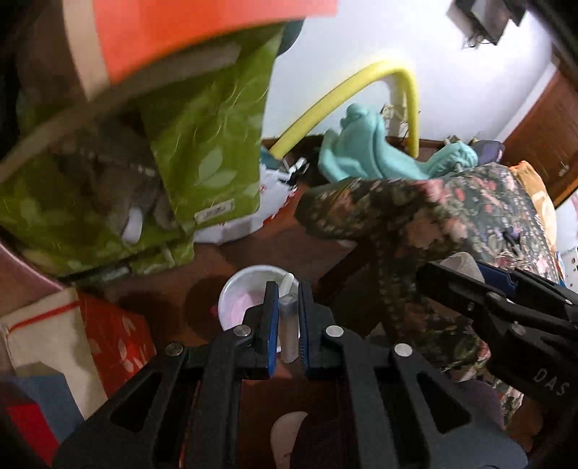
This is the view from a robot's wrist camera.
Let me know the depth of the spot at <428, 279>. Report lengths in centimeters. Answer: That's 9.9 cm.
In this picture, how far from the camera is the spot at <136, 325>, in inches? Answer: I'd estimate 16.3 in.
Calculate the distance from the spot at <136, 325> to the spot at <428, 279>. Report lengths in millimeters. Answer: Just about 586 mm.
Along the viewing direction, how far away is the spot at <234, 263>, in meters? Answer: Its depth is about 0.666 m.
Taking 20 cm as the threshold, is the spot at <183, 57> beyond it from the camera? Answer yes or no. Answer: No.
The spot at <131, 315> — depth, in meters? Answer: It's roughly 0.425 m from the lens.
